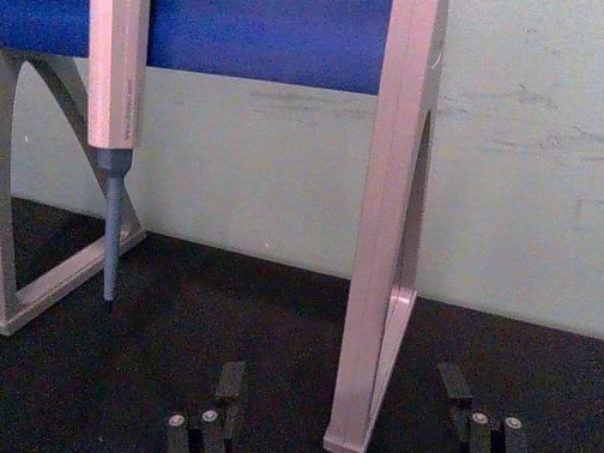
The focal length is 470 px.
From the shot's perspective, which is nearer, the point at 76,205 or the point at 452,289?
the point at 452,289

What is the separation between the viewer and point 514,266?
14.97 inches

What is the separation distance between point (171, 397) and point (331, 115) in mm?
243

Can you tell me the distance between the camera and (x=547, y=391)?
326mm

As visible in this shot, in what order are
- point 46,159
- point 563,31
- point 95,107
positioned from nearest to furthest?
1. point 95,107
2. point 563,31
3. point 46,159

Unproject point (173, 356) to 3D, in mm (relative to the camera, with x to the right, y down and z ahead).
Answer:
(-96, 97, 356)

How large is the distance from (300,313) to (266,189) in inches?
4.69

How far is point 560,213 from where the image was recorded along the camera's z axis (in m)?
0.349

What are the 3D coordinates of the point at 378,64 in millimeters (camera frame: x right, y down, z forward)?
(37, -78, 225)

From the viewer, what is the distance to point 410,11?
21.0cm

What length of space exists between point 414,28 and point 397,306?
0.233 metres

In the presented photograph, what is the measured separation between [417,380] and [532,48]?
241 mm

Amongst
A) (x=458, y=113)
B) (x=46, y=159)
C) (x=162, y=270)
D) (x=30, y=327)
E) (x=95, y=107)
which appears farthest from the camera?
(x=46, y=159)

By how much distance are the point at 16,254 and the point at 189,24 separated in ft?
1.092

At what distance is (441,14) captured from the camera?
21.9 cm

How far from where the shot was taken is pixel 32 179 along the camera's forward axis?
553 mm

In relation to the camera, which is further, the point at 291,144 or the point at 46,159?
the point at 46,159

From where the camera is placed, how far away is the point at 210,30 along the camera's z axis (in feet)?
0.838

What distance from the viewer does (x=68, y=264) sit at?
435 mm

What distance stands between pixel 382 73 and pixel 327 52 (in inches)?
1.26

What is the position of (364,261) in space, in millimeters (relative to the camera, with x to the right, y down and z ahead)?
(33, 19, 249)

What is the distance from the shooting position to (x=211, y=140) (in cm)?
43.7
